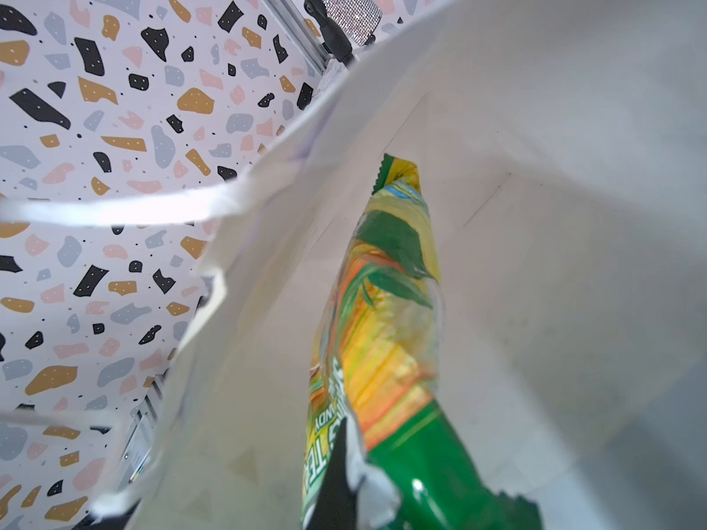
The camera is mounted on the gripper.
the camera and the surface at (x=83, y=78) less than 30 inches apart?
Yep.
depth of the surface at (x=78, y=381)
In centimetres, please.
52 centimetres.
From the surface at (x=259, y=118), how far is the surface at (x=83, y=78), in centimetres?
28 centimetres.
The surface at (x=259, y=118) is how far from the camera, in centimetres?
63 centimetres.
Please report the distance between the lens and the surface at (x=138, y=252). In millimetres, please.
537 millimetres.
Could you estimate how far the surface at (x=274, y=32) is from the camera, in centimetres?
61 centimetres.
